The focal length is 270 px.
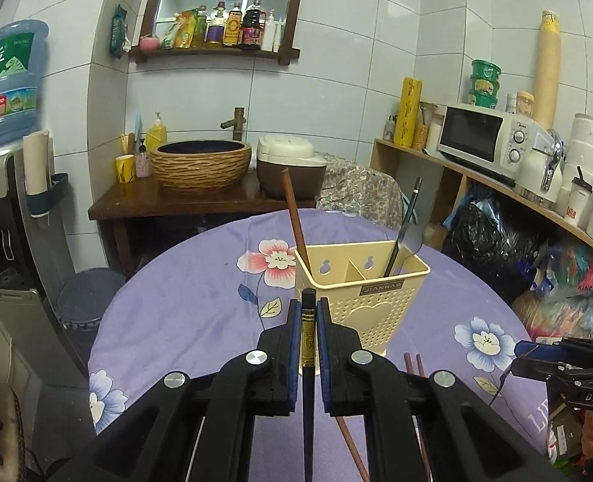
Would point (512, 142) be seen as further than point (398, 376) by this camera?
Yes

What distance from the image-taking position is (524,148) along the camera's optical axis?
0.61 m

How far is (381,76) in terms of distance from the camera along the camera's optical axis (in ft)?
3.85

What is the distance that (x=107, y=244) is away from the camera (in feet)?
2.69

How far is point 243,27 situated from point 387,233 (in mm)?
994

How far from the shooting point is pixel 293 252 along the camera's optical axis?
0.56 meters

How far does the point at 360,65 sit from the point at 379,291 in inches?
51.54

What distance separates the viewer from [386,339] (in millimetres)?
321

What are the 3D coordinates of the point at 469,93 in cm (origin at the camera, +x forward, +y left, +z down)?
(86.6, -76.4, -66.5)

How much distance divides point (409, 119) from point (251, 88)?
2.503 feet

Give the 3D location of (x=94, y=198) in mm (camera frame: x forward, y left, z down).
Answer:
(722, 710, -144)

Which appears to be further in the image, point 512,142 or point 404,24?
point 404,24

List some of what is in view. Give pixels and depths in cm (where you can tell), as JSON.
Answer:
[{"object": "brown chopstick", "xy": [293, 217], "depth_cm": 26.5}, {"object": "spoon", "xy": [408, 226], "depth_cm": 30.0}, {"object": "black chopstick", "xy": [309, 381]}, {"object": "microwave", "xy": [477, 135], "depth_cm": 81.0}, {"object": "cream utensil holder", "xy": [369, 295], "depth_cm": 25.5}]

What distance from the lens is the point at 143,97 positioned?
91.9 cm

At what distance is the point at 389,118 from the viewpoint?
1.30 metres

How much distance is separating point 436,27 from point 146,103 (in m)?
1.52

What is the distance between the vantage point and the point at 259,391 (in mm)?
68

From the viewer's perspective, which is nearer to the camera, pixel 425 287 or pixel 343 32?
pixel 425 287
